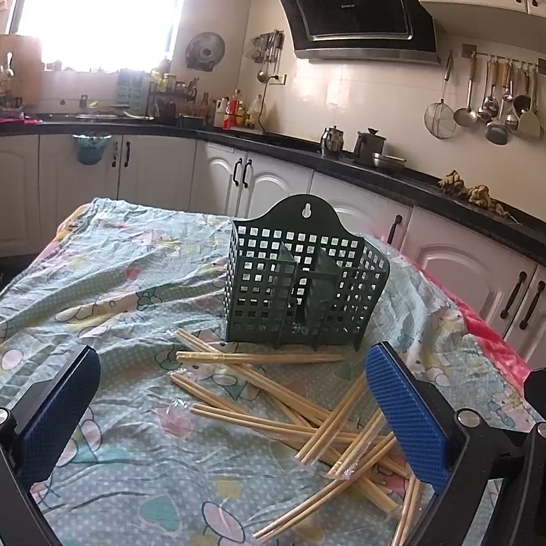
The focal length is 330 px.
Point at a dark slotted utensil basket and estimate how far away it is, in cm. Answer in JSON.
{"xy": [307, 281], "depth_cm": 35.2}
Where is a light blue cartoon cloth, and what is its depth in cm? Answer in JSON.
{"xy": [159, 497], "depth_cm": 17.9}
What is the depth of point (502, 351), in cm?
39.3
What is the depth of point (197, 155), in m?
1.68
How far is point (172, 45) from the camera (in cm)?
182.0
